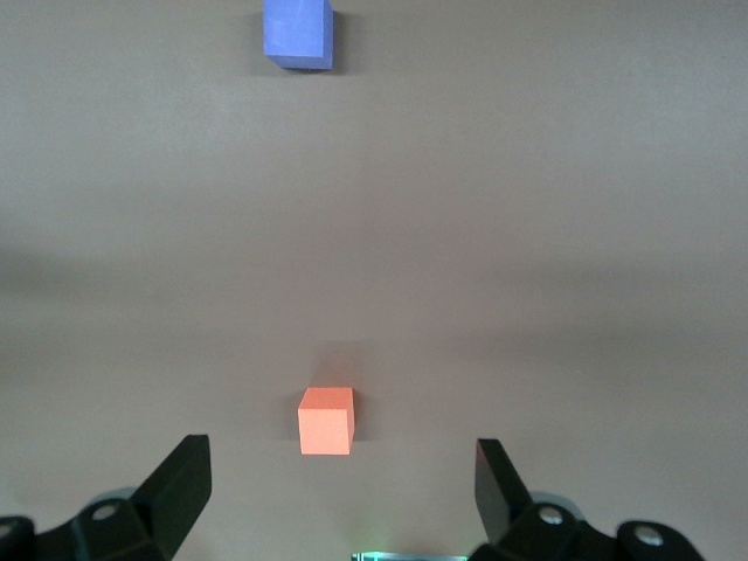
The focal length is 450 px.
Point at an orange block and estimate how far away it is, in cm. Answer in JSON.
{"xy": [325, 409], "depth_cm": 55.4}
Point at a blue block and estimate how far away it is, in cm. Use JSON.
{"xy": [297, 26], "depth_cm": 43.9}
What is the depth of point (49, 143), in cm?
53.8
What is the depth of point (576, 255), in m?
0.540
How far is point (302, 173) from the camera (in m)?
0.532
